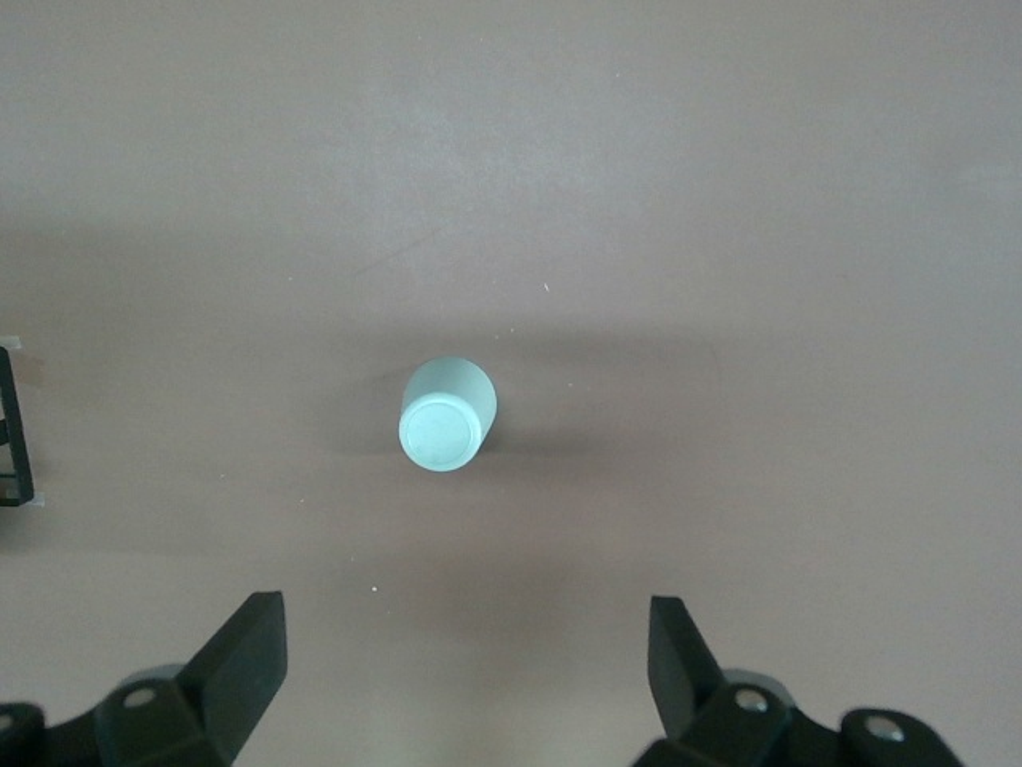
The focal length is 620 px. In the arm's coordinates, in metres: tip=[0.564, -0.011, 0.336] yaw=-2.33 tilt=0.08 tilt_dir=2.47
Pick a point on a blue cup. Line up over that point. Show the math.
Blue cup: pixel (449, 408)
Where the gripper would land: (494, 376)
Gap right in the picture: about -0.028 m
Gap up in the picture: about -0.005 m
Picture right, in the arm's axes = (cos(yaw), sin(yaw)) = (cos(-2.33), sin(-2.33)) = (-0.688, -0.725)
Picture up, in the arm's axes = (-sin(yaw), cos(yaw)) = (0.725, -0.688)
Move = gap right * picture right + gap up * picture up = -0.028 * (-0.688, -0.725) + (-0.005) * (0.725, -0.688) = (0.016, 0.024) m
New position = tip + move = (0.564, -0.011) + (0.016, 0.024) = (0.580, 0.013) m
Distance to move = sqrt(0.016^2 + 0.024^2) = 0.029 m
Already lined up (within 0.02 m)? 0.029 >= 0.02, so no
